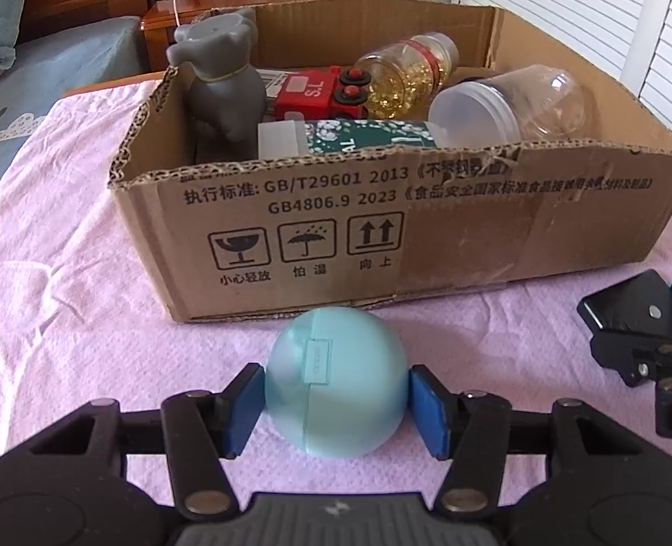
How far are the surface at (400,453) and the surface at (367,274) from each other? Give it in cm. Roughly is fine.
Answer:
Approx. 7 cm.
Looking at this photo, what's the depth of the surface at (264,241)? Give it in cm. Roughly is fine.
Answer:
Approx. 15 cm.
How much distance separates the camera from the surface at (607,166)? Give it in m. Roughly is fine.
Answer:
Approx. 0.14 m.
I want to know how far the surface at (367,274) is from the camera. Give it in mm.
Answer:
Approx. 171 mm.
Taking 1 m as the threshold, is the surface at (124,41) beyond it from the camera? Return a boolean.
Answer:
False
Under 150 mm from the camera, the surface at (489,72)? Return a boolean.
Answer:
False
